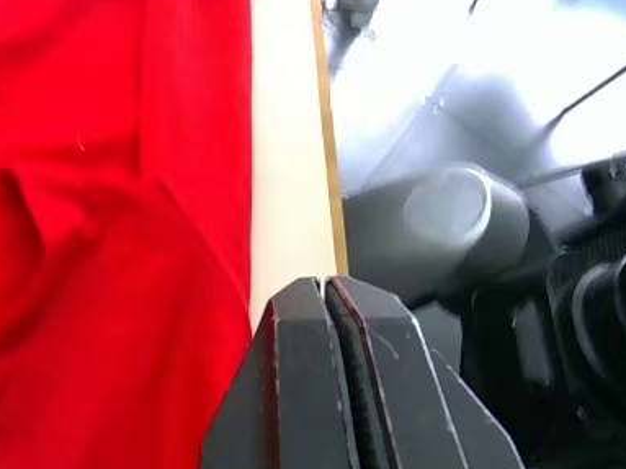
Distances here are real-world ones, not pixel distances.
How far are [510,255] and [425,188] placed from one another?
8.0cm

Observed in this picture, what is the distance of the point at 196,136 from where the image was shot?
0.229 m

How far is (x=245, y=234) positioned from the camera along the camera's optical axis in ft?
0.704

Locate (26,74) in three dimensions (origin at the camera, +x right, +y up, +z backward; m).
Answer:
(-0.100, 0.056, -0.218)

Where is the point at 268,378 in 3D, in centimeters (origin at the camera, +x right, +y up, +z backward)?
(-0.5, -1.6, -7.0)

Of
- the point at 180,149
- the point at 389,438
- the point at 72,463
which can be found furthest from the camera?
the point at 180,149

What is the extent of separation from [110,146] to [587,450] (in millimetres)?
277

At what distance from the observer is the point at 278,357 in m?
0.071

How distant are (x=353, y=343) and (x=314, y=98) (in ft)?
0.661

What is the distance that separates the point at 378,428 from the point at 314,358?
11 mm

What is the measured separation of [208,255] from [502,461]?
0.150 meters

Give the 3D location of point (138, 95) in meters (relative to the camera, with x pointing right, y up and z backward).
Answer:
(-0.064, 0.051, -0.230)

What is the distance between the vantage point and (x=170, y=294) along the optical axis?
0.192 m

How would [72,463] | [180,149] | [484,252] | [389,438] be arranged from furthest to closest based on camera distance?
[484,252]
[180,149]
[72,463]
[389,438]

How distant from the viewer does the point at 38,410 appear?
6.37 inches

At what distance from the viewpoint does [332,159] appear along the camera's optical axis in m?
0.253

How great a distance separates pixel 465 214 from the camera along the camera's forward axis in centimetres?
44.5

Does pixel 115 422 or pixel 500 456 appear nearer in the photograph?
pixel 500 456

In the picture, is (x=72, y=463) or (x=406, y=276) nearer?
(x=72, y=463)

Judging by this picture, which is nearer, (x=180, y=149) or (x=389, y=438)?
(x=389, y=438)

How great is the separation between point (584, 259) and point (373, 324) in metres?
0.344

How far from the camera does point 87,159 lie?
0.681 feet

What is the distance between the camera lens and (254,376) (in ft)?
0.237
